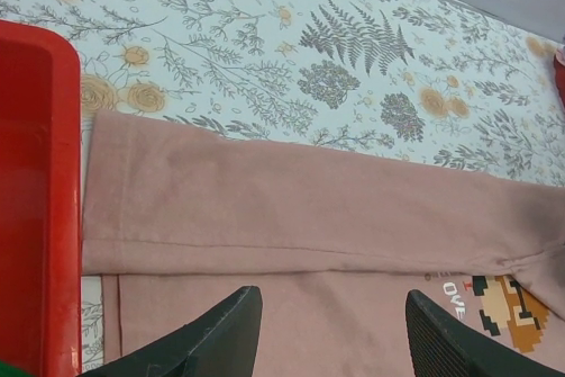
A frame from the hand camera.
Q1. After turning this image 90 degrees to the right, is the pink cloth at (197, 214) in the bottom or top half?
A. bottom
B. top
A1. B.

Q2. As a diptych made by cutting this image in two, which panel omits the part of the pink cloth at (197, 214), left or right?
A. right
B. left
A2. A.

